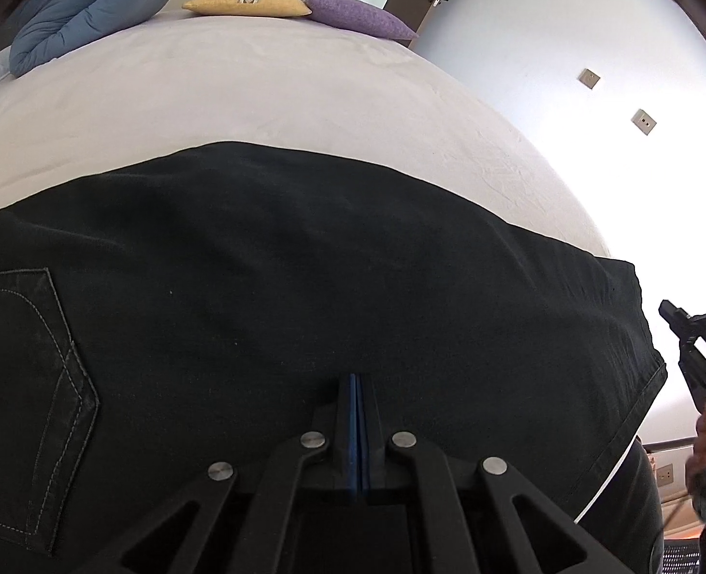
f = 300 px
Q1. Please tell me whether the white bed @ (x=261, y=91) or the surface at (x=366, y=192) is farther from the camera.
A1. The white bed @ (x=261, y=91) is farther.

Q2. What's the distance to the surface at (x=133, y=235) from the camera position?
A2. About 109 mm.

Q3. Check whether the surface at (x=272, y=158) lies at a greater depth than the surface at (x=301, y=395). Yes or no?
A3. Yes

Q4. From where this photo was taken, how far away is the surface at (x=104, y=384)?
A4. It's roughly 78 mm from the lens.

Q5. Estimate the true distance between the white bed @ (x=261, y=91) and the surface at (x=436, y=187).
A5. Just about 201 mm.

